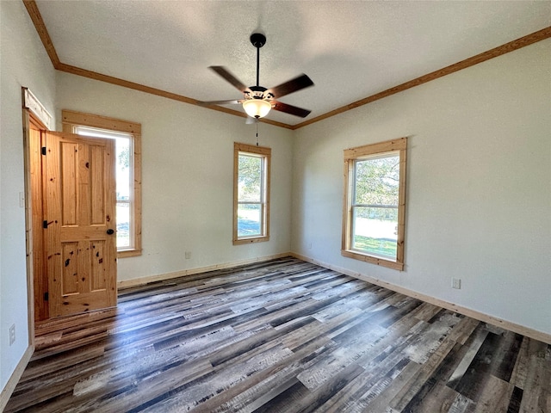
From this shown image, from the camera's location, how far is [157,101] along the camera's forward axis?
3.67 m

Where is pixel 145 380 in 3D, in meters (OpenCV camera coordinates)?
(-0.98, 1.31, 1.73)

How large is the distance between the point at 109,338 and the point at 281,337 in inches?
65.9

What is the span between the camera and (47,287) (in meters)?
2.56

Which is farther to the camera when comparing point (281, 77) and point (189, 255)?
point (189, 255)

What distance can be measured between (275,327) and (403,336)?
4.26 ft

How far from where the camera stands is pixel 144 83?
11.3 feet

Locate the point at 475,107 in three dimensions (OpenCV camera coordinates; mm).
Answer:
(2379, -1172, 2732)

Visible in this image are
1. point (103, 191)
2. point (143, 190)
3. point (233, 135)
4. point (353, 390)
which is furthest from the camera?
point (233, 135)

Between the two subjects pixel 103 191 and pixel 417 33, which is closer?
pixel 417 33

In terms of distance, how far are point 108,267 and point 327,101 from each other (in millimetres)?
4086

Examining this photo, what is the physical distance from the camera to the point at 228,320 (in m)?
2.60

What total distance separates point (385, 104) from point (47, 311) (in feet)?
17.1

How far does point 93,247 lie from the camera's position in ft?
9.16

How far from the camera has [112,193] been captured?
2.86 meters

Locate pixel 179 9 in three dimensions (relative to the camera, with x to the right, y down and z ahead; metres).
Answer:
(-0.86, -1.78, 2.07)

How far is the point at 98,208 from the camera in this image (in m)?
2.80

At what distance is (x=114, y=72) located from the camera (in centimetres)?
314

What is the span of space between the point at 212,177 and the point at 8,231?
2.81m

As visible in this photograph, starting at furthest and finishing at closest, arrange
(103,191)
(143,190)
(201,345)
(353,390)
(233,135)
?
(233,135) → (143,190) → (103,191) → (201,345) → (353,390)

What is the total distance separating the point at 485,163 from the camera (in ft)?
8.73

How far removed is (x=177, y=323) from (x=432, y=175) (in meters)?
3.67

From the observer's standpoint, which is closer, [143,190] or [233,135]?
[143,190]
